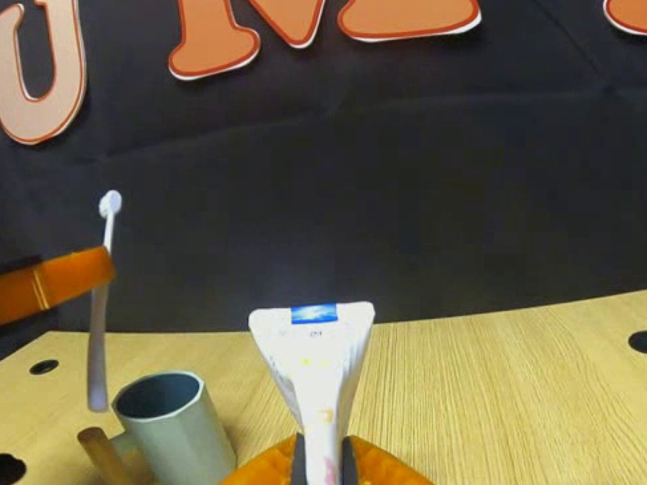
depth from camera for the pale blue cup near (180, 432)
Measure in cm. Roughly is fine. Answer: 24 centimetres
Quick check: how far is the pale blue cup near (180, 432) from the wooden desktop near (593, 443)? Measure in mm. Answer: 296 millimetres
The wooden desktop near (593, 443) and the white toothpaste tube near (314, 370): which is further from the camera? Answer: the wooden desktop
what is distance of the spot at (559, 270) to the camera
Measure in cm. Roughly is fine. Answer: 45 centimetres
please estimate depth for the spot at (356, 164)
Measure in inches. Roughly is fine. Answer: 18 inches
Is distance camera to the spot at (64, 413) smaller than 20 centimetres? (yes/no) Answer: no
